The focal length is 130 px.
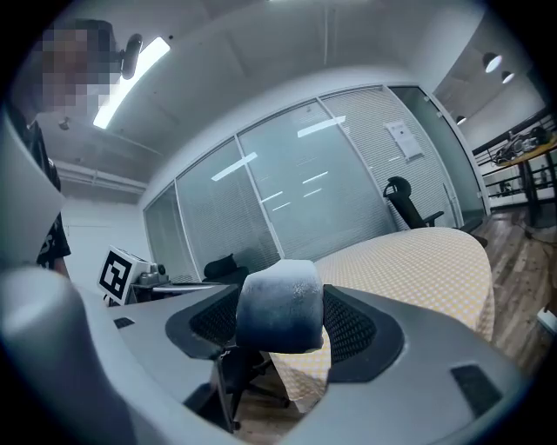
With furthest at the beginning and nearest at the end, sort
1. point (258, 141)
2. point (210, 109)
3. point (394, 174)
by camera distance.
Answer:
point (210, 109) → point (258, 141) → point (394, 174)

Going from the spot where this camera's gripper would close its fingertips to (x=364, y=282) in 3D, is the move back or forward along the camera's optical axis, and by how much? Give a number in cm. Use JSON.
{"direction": "forward", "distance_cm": 32.2}

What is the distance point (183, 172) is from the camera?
151.4cm

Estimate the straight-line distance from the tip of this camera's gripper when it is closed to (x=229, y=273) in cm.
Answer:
112.1

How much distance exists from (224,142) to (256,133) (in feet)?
1.326

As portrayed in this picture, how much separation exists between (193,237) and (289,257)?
1187 mm

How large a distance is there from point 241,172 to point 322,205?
905 mm

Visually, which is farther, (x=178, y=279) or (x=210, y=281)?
(x=178, y=279)

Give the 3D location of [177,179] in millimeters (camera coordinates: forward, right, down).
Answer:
(1546, -1443, -593)

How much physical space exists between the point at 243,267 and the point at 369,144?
5.528 ft

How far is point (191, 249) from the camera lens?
1.447 metres

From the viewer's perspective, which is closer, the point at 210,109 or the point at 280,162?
the point at 280,162

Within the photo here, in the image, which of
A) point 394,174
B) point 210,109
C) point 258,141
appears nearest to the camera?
point 394,174

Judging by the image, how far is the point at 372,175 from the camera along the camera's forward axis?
1.060 metres

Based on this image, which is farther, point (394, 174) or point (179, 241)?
point (179, 241)

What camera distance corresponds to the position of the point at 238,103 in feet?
4.567

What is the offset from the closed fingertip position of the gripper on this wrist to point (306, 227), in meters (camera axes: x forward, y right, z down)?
(1.079, 0.260, 0.002)

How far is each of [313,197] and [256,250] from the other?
0.757 meters

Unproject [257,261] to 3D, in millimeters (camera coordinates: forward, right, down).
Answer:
(1280, -220, 402)

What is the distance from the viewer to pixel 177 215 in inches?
60.01

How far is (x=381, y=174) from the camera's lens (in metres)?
1.042

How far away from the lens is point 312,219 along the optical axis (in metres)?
1.177

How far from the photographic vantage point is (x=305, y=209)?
1194mm

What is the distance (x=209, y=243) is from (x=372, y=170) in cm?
189.1

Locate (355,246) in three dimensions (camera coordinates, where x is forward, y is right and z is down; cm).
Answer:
(92.4, 58.9, 19.4)

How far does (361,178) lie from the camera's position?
1090 mm

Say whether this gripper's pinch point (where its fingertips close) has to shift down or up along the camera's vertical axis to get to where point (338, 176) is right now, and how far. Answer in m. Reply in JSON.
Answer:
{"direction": "up", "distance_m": 0.470}
